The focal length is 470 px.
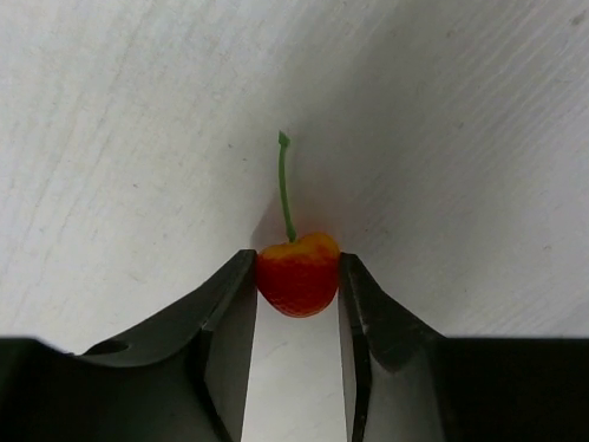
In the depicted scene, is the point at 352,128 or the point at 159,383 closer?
the point at 159,383

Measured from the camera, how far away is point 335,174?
0.446ft

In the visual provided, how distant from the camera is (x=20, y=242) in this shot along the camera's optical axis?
0.162 meters

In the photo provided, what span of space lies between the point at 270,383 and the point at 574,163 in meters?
0.142

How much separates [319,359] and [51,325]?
4.21 inches

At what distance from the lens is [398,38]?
11.2 cm

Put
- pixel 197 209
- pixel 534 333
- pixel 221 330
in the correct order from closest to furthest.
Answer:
pixel 221 330 < pixel 197 209 < pixel 534 333

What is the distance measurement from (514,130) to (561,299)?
7.0 cm

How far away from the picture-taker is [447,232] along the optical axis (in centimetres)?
14.4

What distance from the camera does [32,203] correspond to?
152 mm

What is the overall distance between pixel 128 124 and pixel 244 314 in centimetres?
6.4

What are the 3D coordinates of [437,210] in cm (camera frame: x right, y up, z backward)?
(4.4, 0.3, -14.0)

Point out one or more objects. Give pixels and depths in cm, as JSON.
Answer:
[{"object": "white table", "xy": [123, 99], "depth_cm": 12.8}]

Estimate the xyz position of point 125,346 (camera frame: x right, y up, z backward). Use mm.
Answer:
(-27, -20, -75)

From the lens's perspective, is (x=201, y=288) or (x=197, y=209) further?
(x=197, y=209)

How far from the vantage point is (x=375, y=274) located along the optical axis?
0.514ft

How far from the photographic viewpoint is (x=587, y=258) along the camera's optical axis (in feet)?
0.478

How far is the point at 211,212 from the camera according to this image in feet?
0.485
